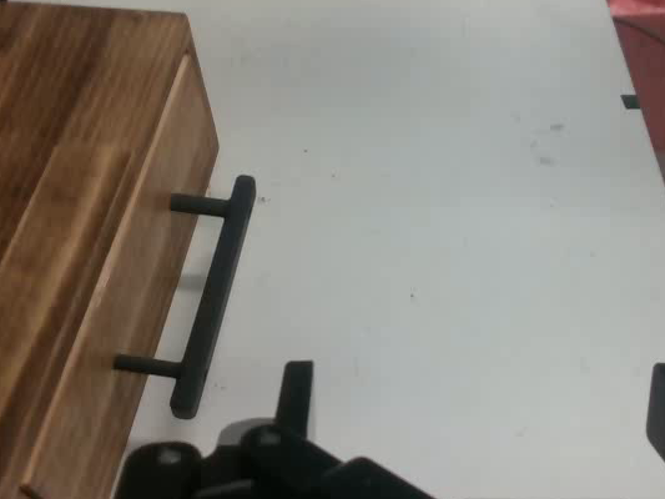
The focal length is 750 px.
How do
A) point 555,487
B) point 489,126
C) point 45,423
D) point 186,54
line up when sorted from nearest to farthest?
point 45,423 → point 555,487 → point 186,54 → point 489,126

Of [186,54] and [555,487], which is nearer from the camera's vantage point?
[555,487]

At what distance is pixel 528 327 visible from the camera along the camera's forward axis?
54.7 cm

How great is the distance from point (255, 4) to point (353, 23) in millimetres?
103

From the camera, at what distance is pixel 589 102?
67.2 centimetres

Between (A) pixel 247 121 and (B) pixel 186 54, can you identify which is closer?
(B) pixel 186 54

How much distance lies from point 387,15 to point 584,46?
0.628 feet

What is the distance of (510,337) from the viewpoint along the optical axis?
542 millimetres

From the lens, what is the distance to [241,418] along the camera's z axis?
0.515 metres

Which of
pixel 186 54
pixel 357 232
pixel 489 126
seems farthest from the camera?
pixel 489 126

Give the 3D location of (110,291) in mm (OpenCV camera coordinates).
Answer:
(-129, 24, 443)

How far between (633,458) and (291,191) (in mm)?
323

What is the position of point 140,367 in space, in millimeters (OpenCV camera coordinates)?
(-117, 72, 466)

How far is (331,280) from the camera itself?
0.574 metres

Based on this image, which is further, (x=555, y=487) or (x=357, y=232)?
(x=357, y=232)

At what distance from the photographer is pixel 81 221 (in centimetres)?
44.3

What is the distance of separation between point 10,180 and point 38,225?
1.62 inches

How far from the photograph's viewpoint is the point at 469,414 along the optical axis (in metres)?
0.511

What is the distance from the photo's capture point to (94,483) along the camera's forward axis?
0.450m

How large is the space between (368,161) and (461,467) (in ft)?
0.882

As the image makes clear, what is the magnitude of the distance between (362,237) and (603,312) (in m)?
0.189

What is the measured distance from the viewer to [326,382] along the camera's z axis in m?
0.528

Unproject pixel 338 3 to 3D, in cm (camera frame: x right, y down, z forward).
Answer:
(0.6, -24.8, 75.9)
